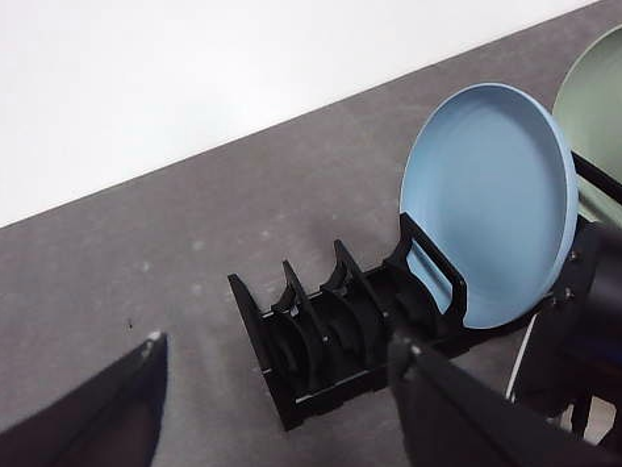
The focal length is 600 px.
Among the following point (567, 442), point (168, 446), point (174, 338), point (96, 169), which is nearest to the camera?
point (567, 442)

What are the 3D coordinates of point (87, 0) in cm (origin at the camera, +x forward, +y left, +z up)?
(70.0, 26.6, 27.7)

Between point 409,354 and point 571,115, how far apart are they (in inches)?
21.43

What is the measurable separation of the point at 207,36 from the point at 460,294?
49.1cm

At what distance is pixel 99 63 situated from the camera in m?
0.744

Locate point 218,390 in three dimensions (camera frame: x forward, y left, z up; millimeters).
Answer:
(541, 84, -143)

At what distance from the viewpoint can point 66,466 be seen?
81 millimetres

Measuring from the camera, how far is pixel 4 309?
674 millimetres

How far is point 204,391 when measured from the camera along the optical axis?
542 millimetres

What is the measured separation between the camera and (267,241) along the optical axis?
68.4cm

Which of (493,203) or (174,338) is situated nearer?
(493,203)

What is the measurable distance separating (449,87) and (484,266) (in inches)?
16.14

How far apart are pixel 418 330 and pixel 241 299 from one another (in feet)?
0.523

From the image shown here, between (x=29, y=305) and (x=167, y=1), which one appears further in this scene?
(x=167, y=1)

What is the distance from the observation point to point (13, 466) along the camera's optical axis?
77 millimetres

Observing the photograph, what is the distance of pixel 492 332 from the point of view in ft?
1.740

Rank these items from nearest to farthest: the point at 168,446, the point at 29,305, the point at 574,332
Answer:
1. the point at 574,332
2. the point at 168,446
3. the point at 29,305

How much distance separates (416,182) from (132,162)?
0.439 meters

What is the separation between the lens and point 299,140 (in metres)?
0.832

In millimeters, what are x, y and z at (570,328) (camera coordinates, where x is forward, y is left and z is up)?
(264, -111, -41)

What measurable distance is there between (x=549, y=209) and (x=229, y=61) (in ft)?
1.640

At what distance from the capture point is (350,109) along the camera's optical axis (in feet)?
2.847

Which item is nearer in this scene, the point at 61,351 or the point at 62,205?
the point at 61,351
